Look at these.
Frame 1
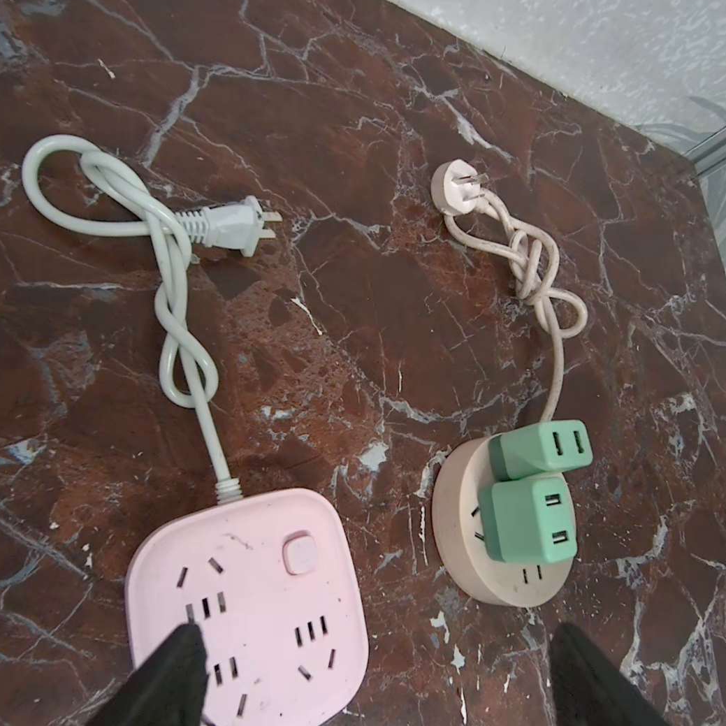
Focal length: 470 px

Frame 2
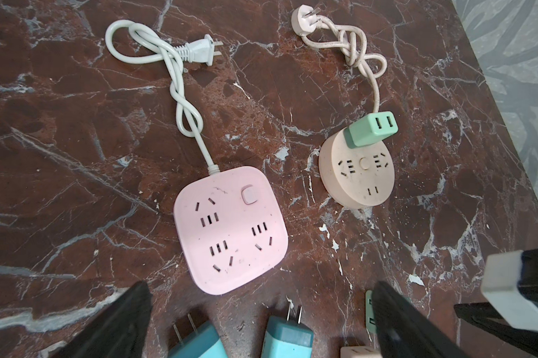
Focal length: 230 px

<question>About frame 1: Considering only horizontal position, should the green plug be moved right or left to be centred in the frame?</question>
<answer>Left</answer>
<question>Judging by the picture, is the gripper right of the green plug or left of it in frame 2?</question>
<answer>Left</answer>
